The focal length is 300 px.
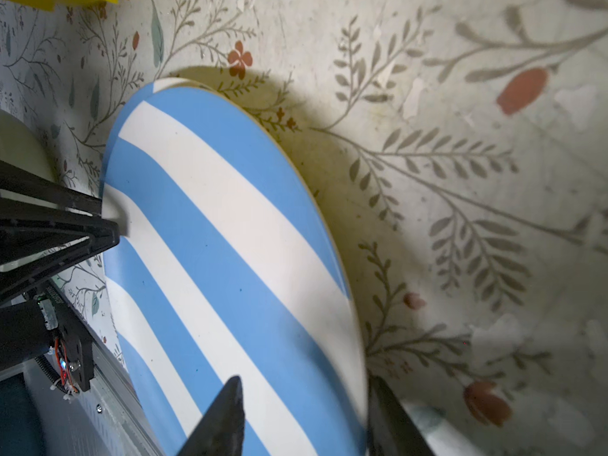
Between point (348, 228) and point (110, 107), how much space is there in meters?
0.192

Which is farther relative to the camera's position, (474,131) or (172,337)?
(172,337)

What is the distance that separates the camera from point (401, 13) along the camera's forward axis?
0.084 meters

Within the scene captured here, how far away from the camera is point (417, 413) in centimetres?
10.0

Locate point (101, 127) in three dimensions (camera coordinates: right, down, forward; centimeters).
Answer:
(-14.7, -6.8, 21.6)

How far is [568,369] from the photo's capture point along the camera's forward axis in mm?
74

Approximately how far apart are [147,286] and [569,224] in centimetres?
20.3

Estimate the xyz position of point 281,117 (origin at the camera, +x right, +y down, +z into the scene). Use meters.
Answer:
(-0.009, -0.040, 0.116)

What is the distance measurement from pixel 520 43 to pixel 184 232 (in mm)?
145

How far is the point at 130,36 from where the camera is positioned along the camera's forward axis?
0.566 feet

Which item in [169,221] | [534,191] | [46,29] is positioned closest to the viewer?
[534,191]

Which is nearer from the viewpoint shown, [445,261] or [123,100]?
[445,261]

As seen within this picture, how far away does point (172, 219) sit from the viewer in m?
0.157

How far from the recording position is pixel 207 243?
140 millimetres

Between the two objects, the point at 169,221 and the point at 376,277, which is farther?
the point at 169,221

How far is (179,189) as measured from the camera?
0.148 m

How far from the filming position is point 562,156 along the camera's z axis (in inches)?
2.68

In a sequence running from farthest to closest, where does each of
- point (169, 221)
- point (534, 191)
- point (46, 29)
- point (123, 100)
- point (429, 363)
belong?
1. point (46, 29)
2. point (123, 100)
3. point (169, 221)
4. point (429, 363)
5. point (534, 191)

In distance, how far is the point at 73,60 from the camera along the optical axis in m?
0.227

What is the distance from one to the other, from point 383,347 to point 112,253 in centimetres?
19.6

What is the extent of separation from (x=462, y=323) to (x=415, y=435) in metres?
0.033

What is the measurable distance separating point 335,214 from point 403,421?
0.201 feet

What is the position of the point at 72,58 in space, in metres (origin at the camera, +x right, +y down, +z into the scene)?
(-0.177, -0.122, 0.228)
